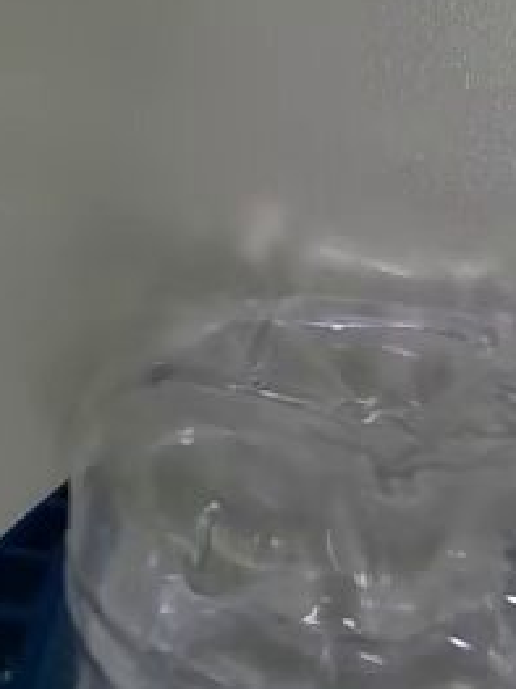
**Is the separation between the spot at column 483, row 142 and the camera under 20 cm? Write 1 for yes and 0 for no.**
1

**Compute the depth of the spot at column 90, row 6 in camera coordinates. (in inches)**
4.8 in.

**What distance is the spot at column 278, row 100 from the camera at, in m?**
0.124 m.

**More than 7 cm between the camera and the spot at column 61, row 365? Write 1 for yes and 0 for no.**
1

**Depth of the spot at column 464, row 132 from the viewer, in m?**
0.122 m.

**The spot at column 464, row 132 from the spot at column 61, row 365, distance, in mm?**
61 mm.

